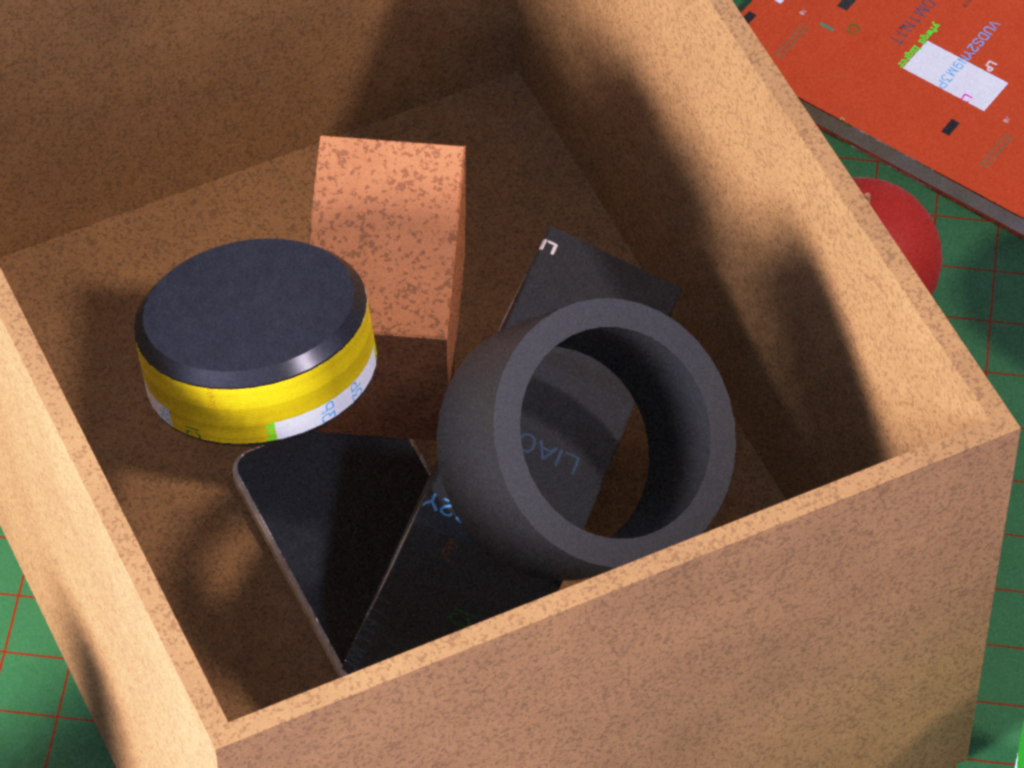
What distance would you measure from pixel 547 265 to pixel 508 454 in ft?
0.585

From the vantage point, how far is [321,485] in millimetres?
1616

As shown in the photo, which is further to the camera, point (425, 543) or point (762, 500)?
point (762, 500)

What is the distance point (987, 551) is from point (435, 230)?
0.243m

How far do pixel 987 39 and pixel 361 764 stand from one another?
55.6 centimetres

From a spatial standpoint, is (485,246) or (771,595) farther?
(485,246)

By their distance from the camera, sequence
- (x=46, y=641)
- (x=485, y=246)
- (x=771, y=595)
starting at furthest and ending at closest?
(x=485, y=246) > (x=46, y=641) > (x=771, y=595)

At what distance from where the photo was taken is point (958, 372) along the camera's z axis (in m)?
1.388

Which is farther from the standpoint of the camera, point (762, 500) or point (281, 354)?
point (762, 500)

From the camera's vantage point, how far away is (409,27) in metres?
1.702

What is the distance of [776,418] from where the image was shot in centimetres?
159.4

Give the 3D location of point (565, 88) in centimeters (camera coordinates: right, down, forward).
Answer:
(2.3, -12.6, 170.2)

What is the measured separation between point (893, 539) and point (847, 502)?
41mm

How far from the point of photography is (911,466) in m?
1.364

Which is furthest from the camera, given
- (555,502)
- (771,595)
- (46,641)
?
(46,641)

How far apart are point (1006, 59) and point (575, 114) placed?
7.71 inches

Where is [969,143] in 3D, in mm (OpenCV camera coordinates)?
(197, -103, 1717)

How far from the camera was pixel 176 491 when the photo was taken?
5.331 feet

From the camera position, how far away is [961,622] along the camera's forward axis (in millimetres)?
1462

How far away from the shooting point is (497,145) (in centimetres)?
173.2

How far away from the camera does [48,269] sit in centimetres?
169.4

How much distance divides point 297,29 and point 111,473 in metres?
0.203

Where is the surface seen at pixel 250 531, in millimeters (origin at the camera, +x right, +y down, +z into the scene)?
(-106, 60, 1613)
